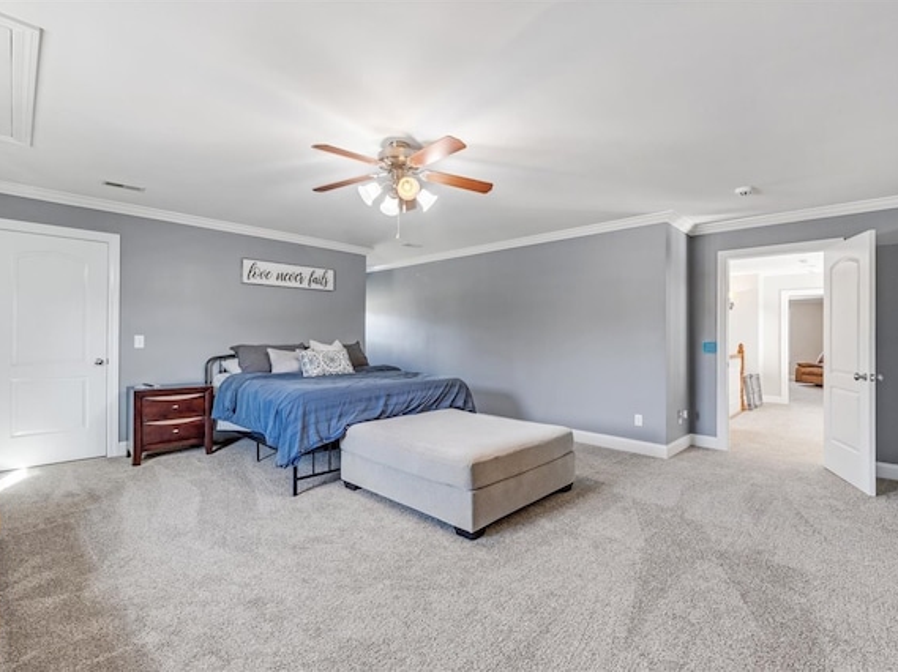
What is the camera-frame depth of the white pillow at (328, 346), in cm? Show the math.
Edge pixels: (308, 345), (344, 346)
Physical size parallel to the image plane ≈ 40.1 cm
Apparent size = sqrt((344 - 308)^2 + (346 - 345)^2) = 36 px
Focal length ≈ 460 px
Distance from the camera = focal length * physical size / apparent size = 460 * 40.1 / 36 = 512.4 cm
